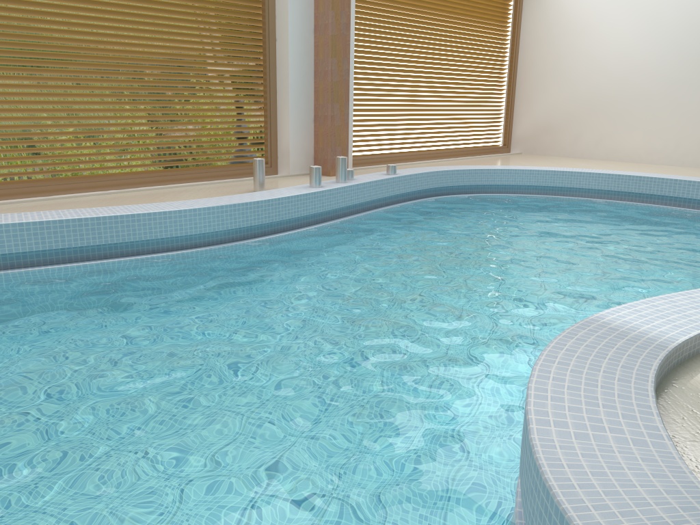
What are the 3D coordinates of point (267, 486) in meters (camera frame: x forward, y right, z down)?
(1.86, -0.25, 0.69)

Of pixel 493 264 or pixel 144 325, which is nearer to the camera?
pixel 144 325

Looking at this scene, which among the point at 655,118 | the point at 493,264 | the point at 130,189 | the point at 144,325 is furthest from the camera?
the point at 655,118

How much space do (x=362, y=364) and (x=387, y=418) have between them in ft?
1.59

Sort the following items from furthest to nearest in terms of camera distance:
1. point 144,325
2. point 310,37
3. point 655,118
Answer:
1. point 655,118
2. point 310,37
3. point 144,325

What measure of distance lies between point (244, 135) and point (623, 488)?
642 cm

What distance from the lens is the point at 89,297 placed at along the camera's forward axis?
3.56m

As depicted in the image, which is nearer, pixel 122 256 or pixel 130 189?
pixel 122 256

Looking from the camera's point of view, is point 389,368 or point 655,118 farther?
point 655,118

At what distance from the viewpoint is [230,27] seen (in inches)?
266

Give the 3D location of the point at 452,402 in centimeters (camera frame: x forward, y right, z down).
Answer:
(240, 40, 55)

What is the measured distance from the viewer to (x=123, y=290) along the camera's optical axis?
370 centimetres

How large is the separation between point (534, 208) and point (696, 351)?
15.5 feet

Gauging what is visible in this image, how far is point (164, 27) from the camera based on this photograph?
6.23 metres

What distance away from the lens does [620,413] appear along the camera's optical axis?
1.65 metres

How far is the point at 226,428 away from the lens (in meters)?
2.18

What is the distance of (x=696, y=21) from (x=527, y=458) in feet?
30.2

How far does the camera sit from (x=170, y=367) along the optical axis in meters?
2.66

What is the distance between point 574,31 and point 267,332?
29.0 feet

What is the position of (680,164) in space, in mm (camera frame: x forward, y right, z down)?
(9039, 4928, -1463)

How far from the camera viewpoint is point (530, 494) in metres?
1.47

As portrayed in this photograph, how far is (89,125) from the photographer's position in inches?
231

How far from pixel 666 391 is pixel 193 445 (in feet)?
5.16
